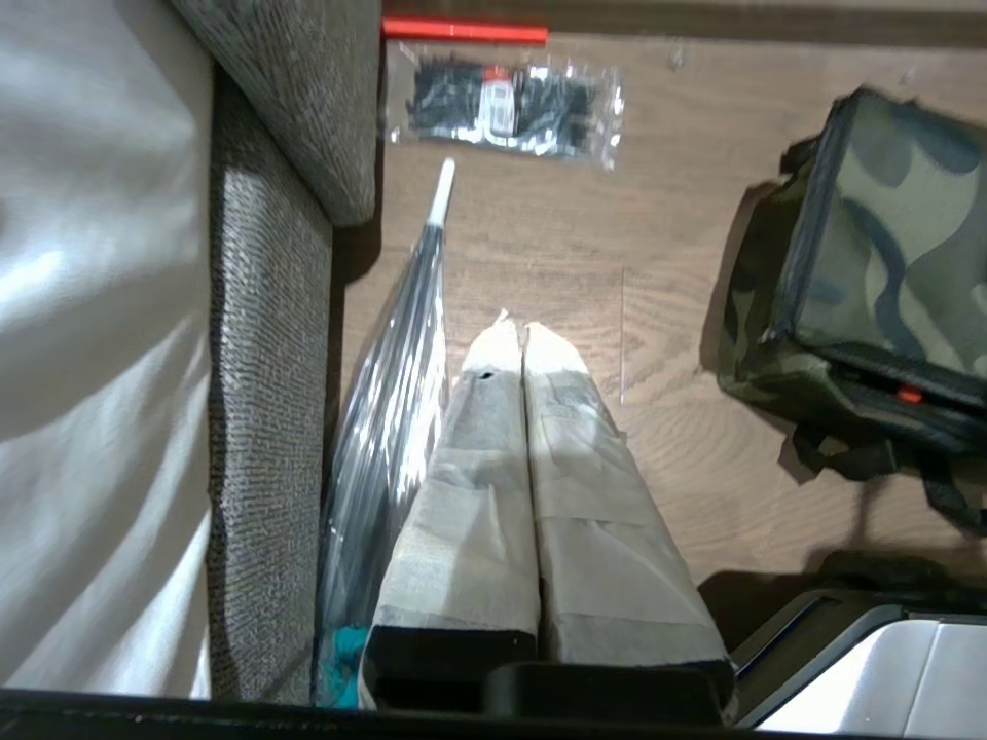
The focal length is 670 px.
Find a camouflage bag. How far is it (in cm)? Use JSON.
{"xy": [918, 306], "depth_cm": 47.2}
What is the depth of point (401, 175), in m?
0.67
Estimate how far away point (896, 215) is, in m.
0.47
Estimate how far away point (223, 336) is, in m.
0.33
